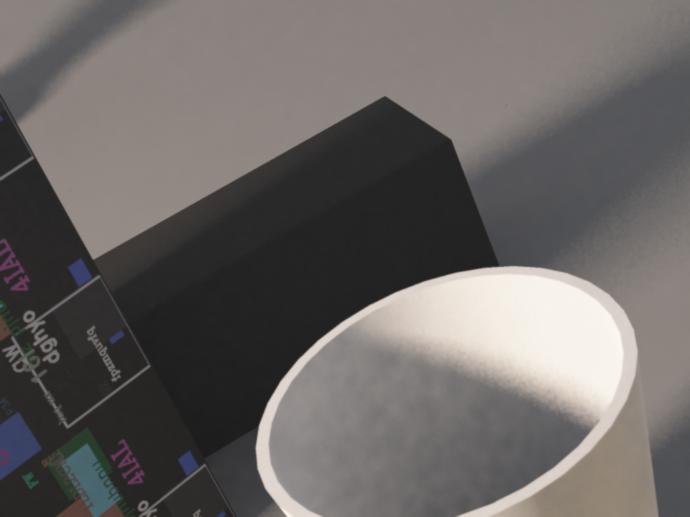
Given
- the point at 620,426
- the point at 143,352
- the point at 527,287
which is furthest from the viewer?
the point at 143,352

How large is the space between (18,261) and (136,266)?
0.097 m

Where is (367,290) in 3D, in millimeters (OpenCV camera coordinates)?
(7, 10, 472)

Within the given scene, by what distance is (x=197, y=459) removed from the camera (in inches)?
16.55

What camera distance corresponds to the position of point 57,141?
2.403 feet

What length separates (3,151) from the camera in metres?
0.363

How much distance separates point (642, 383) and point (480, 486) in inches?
3.08

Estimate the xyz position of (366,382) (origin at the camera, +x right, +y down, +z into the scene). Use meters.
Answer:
(0.005, 0.030, 0.352)

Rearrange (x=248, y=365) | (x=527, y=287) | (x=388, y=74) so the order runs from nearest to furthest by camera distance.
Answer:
(x=527, y=287) < (x=248, y=365) < (x=388, y=74)

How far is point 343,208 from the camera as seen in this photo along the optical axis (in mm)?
457

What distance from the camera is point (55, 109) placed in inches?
30.23

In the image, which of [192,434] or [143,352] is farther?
[192,434]

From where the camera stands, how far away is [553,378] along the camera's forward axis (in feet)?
1.147

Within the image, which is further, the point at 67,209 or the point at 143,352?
the point at 67,209

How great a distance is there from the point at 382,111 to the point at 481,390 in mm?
160

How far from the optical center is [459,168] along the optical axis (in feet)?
1.536

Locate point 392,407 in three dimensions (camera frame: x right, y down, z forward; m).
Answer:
(0.012, 0.036, 0.357)

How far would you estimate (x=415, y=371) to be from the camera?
1.170 feet

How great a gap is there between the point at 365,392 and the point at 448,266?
5.30 inches

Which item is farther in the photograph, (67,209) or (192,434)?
(67,209)

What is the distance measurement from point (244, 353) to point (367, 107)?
0.099m

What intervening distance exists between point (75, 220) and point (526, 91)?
0.683 feet

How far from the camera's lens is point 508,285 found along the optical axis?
34.3 centimetres
